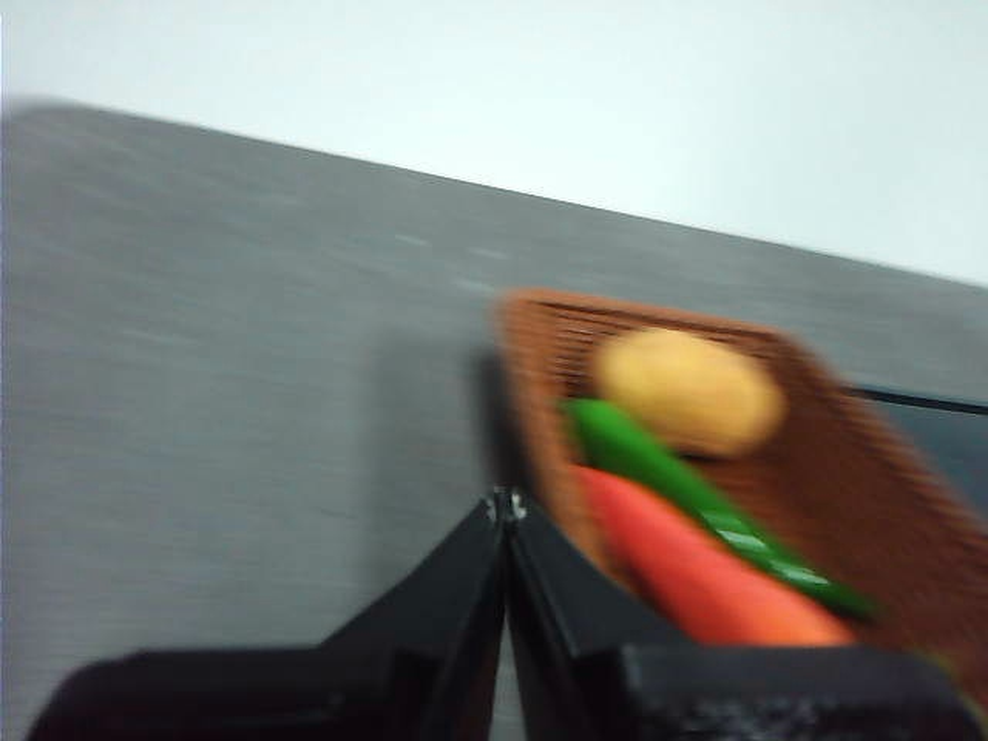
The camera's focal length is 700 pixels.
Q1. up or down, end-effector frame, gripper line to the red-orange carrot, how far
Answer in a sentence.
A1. In tool coordinates, the vertical delta from the gripper's pointing axis to the red-orange carrot is 9.0 centimetres down.

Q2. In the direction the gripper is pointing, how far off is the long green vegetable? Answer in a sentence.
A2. Depth-wise, along the approach, the long green vegetable lies in front of the fingers by 15.9 centimetres.

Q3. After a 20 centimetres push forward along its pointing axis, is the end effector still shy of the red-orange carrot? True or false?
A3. false

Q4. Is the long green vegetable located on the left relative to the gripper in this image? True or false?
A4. false

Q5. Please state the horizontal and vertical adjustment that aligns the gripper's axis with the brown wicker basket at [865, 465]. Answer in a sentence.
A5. In the gripper's frame, pointing the fingers straight at the brown wicker basket at [865, 465] calls for a shift of 17.5 centimetres to the right and 9.1 centimetres down.

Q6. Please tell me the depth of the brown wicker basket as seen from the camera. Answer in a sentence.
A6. The range from the camera to the brown wicker basket is 34.3 centimetres.

